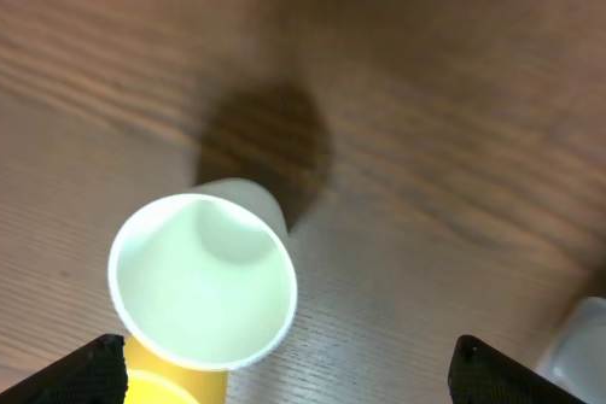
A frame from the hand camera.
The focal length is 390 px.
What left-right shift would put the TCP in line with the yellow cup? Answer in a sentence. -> With respect to the gripper tips, the lateral displacement of the yellow cup is 0.046 meters to the left.
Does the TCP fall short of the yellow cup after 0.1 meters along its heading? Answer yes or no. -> No.
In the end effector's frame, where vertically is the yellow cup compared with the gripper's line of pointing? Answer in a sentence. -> According to the wrist camera, the yellow cup sits relative to the claw's center line at 0.075 meters down.
